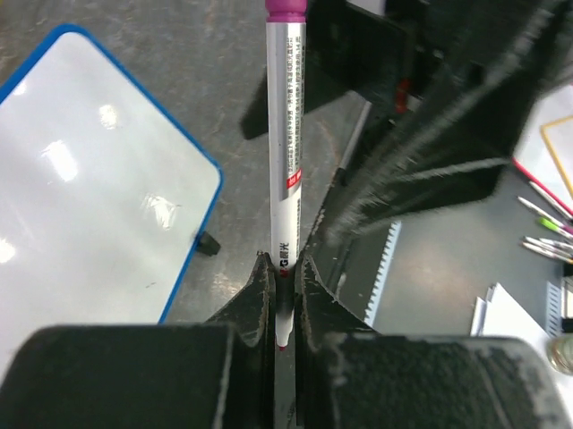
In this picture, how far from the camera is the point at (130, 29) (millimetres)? roughly 455 mm
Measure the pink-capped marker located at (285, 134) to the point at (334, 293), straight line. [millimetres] roughly 379 mm
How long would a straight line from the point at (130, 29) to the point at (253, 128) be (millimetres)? roughly 369 mm
